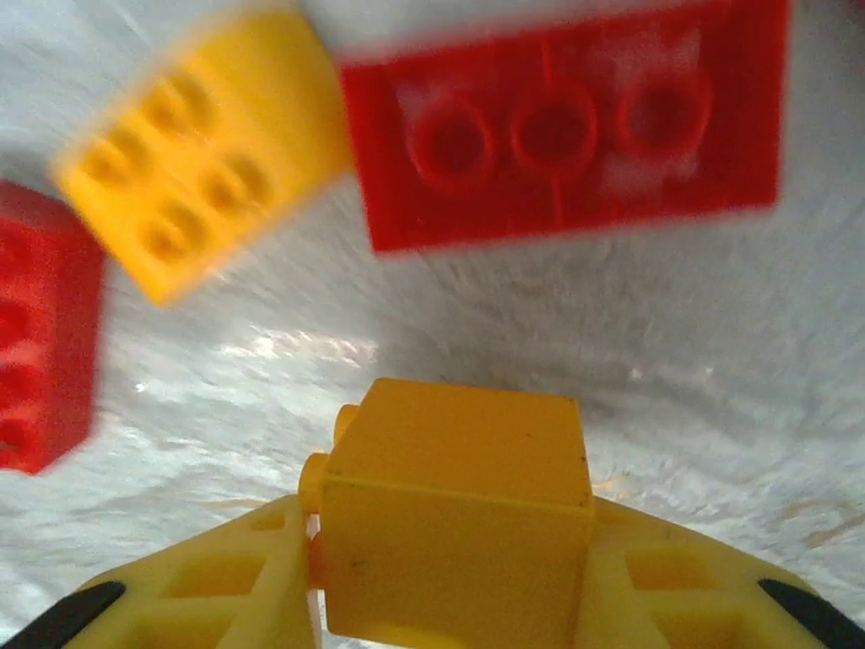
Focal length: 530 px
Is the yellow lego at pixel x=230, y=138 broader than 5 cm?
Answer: no
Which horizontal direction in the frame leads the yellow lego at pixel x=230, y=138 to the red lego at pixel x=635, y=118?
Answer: right
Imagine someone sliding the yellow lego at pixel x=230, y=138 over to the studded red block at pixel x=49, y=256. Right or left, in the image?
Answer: left
